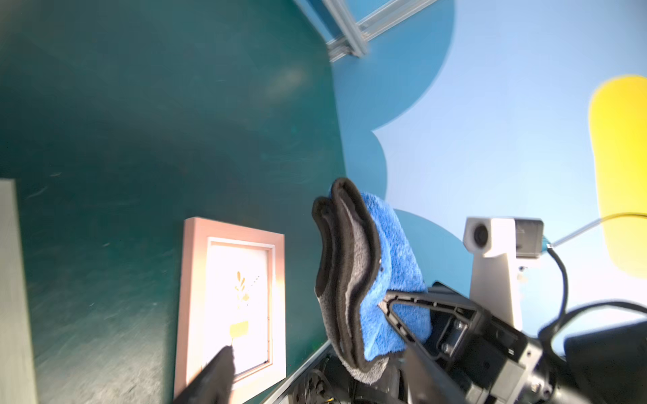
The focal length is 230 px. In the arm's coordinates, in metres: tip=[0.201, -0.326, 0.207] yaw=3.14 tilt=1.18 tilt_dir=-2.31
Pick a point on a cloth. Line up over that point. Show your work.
Cloth: pixel (392, 266)
Where the gripper would land: (130, 307)
Offset right in the picture ≈ 0.112 m
Offset up in the picture ≈ 0.030 m
Picture right, in the arm's axes = (cos(yaw), sin(yaw)) = (cos(3.14), sin(3.14)) = (-1.000, 0.002)
Picture up, in the arm's axes = (-sin(yaw), cos(yaw)) = (-0.002, -1.000)
Move = offset right × picture right + offset up × picture up = 0.112 × (-1.000, 0.002) + 0.030 × (-0.002, -1.000) = (-0.112, -0.030) m
Goal = tip + move = (0.201, -0.326) + (-0.112, -0.030) = (0.089, -0.356) m
Length of the move = √((-0.112)² + (-0.030)²) = 0.116 m
Lined up to begin with (within 0.02 m)? 0.116 ≥ 0.02, so no
